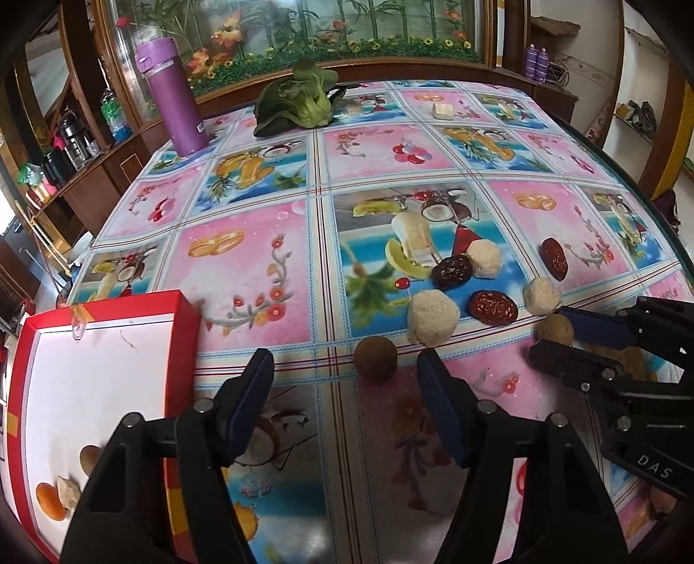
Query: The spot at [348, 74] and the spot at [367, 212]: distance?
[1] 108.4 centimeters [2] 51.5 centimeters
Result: [1]
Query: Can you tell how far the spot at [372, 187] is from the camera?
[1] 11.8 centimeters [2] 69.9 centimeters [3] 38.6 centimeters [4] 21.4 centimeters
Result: [4]
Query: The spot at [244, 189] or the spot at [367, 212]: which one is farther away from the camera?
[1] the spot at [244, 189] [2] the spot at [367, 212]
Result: [1]
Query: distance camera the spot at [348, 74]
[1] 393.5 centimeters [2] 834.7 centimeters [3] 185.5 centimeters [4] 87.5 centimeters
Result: [4]
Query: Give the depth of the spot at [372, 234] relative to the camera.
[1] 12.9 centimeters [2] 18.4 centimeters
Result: [2]
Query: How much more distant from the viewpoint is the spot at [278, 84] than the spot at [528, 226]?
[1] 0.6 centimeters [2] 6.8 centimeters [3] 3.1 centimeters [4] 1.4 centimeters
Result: [2]
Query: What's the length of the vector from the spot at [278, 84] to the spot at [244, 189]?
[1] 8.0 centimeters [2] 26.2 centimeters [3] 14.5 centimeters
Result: [3]
